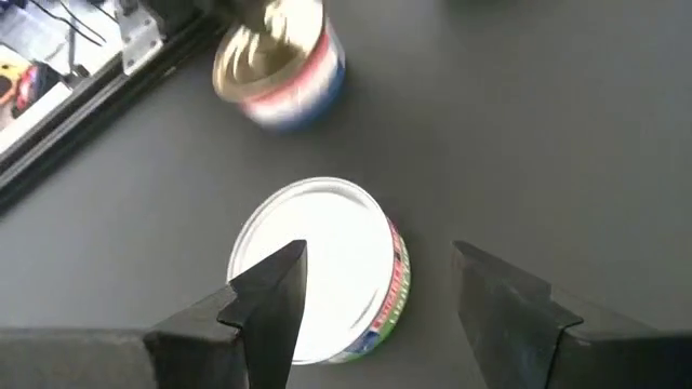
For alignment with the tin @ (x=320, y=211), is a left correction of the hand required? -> yes
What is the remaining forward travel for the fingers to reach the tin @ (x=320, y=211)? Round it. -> 6 cm
